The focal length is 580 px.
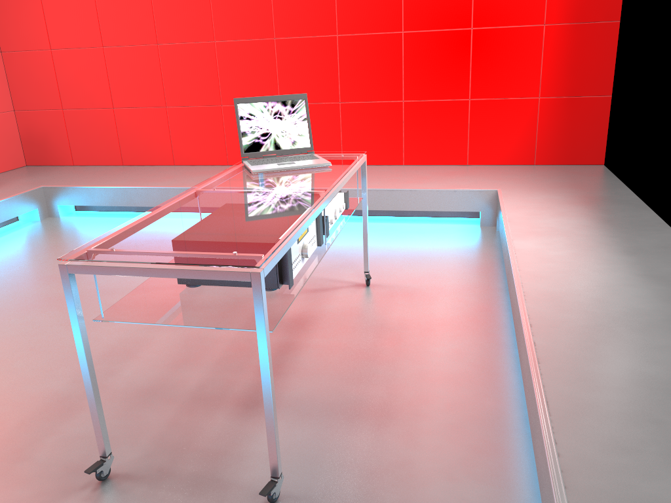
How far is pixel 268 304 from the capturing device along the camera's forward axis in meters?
1.68

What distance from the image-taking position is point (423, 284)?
9.79 ft

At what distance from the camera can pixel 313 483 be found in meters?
1.66

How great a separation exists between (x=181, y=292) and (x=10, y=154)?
14.1ft

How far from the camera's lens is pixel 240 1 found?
14.7 feet

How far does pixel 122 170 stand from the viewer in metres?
4.97

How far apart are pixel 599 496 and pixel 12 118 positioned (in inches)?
218

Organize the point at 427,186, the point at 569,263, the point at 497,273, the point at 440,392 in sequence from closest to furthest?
the point at 440,392
the point at 569,263
the point at 497,273
the point at 427,186

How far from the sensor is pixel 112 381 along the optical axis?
2.23m

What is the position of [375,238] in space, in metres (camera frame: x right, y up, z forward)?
(0.26, 0.09, 3.73)

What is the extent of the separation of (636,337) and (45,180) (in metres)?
4.45

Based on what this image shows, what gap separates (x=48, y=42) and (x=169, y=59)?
1107mm

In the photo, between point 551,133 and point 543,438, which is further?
point 551,133

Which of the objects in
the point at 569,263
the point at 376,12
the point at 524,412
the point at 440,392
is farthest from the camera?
the point at 376,12

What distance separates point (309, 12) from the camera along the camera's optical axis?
441 cm

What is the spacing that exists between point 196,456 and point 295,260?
68 centimetres

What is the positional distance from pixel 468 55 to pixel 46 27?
3496 mm

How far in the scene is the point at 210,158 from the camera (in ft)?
16.3

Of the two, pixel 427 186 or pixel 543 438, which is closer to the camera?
pixel 543 438

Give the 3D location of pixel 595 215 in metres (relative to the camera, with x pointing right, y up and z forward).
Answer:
(1.40, 0.19, 3.13)

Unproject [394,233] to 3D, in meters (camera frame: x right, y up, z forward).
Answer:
(0.38, 0.12, 3.81)

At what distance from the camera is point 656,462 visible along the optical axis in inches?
52.0

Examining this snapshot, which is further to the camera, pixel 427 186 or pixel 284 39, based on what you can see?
pixel 284 39
